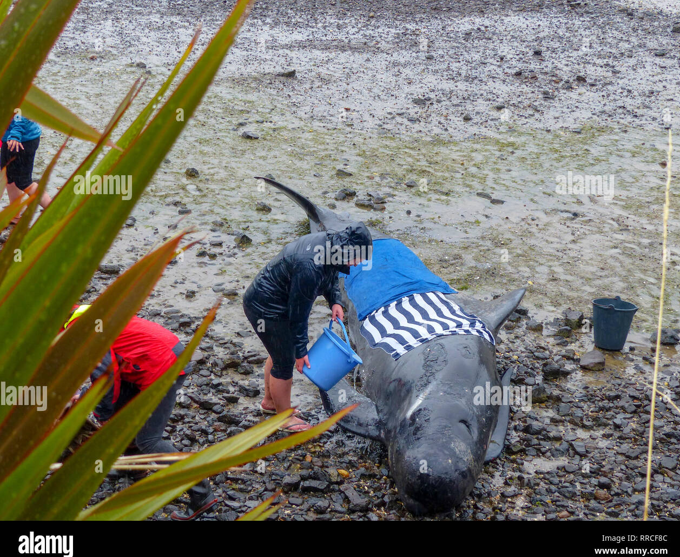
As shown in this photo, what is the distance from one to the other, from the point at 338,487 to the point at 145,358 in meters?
1.69

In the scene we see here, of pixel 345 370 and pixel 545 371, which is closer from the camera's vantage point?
pixel 345 370

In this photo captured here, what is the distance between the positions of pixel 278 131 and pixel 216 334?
19.0 ft

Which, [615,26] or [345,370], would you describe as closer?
[345,370]

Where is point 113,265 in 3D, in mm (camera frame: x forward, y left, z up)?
(7051, 2474, 138)

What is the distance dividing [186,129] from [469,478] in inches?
332

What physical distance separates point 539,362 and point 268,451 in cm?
544

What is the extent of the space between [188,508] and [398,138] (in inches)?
330

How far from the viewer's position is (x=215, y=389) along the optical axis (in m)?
5.52

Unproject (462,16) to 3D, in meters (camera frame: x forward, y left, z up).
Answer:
(17.91, -3.41, 7.27)

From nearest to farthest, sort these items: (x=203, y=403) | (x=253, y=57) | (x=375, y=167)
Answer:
(x=203, y=403) < (x=375, y=167) < (x=253, y=57)

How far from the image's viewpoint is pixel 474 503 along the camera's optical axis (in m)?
4.47

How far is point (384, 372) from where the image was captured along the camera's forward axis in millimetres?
5089

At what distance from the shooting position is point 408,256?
6025 mm

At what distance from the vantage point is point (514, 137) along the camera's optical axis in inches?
454

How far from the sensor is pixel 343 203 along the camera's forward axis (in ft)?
29.3

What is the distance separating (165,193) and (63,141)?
8.64 ft

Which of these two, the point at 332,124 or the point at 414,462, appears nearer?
the point at 414,462

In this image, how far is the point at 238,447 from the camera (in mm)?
1178

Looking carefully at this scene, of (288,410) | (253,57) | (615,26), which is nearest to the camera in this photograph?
(288,410)

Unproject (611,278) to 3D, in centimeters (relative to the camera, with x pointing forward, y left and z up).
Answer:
(746, -315, 0)

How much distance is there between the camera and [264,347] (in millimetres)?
6157

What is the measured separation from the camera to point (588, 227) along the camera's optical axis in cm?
860
